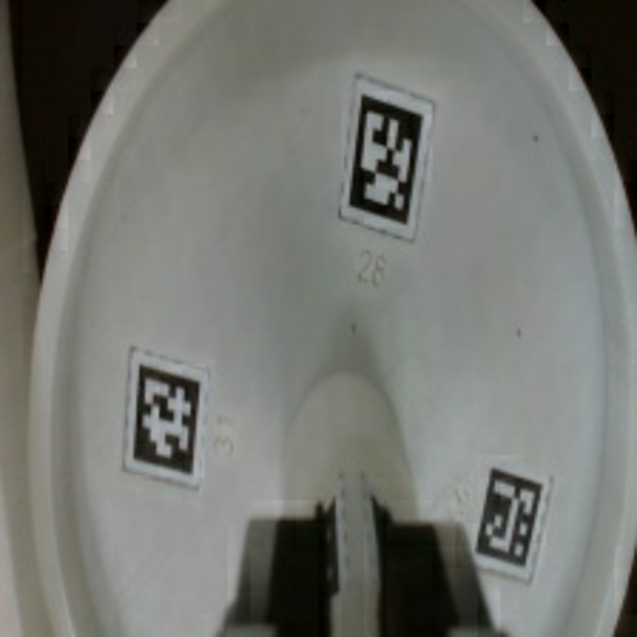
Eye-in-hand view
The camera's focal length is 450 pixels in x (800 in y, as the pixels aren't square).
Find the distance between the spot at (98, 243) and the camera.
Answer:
I'd say 14.0 cm.
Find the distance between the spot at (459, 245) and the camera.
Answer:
I'd say 14.7 cm.
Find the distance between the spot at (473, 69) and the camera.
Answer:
I'd say 13.8 cm.
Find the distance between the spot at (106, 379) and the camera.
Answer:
I'd say 14.8 cm.
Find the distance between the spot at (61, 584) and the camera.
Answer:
I'd say 14.6 cm.
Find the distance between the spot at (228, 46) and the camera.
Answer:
I'd say 13.3 cm.
